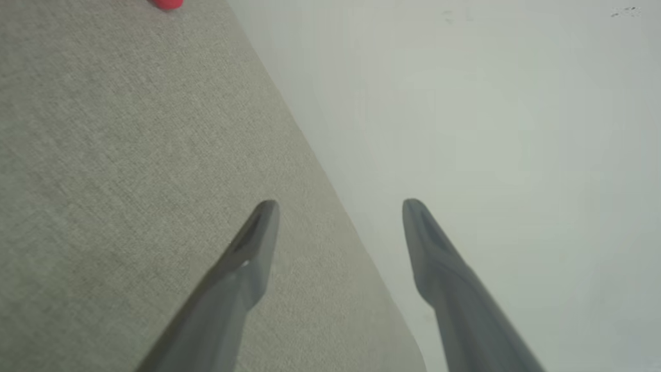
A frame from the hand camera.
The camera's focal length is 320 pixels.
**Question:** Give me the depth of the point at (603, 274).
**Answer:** 71.4 cm.

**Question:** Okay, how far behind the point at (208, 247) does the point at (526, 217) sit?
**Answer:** 45.2 cm.

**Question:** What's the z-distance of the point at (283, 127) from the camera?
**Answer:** 38.0 cm.

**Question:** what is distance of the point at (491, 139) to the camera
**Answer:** 58.6 cm.

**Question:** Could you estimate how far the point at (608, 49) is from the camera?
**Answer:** 47.4 cm.

